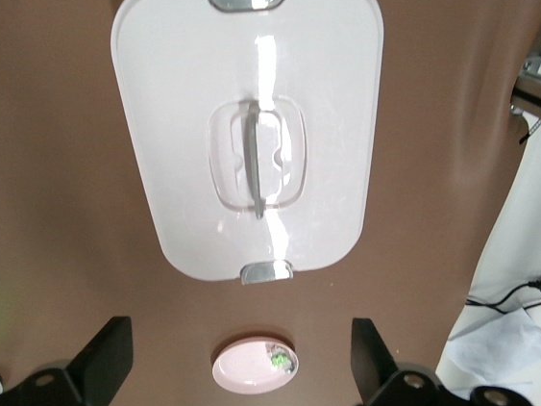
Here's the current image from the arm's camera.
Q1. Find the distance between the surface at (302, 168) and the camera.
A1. 15.2 in.

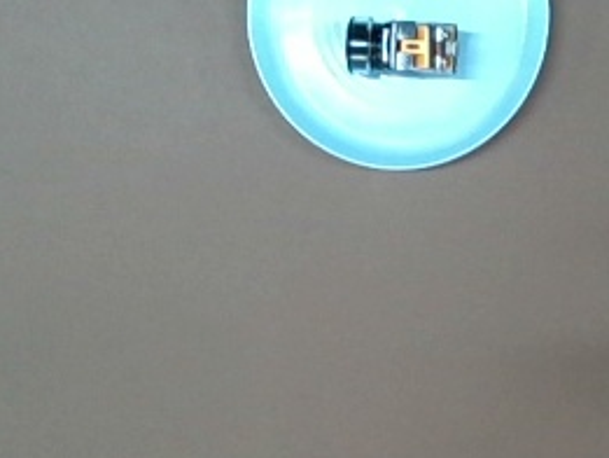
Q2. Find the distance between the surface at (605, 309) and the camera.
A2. 22.2 in.

